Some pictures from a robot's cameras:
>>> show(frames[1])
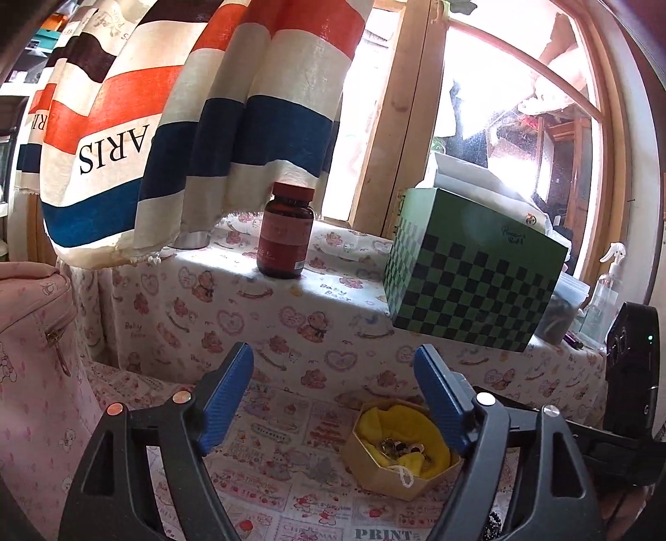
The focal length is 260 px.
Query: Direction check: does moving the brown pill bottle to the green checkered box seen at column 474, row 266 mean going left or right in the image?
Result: right
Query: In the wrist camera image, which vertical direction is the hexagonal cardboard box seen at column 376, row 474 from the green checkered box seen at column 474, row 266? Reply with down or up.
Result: down
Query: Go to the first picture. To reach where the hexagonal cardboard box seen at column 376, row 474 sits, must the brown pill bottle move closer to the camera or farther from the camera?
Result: closer
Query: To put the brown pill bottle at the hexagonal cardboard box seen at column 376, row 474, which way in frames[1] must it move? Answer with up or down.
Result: down
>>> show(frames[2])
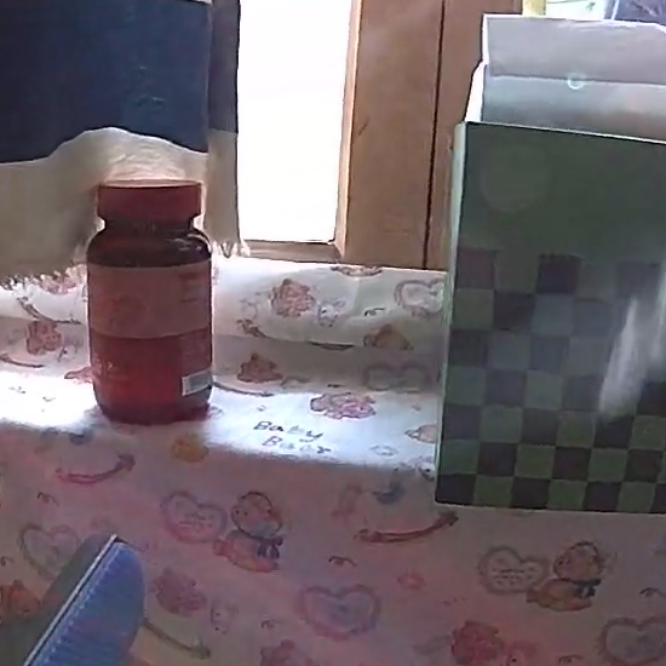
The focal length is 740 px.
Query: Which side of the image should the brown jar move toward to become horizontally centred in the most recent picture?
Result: right
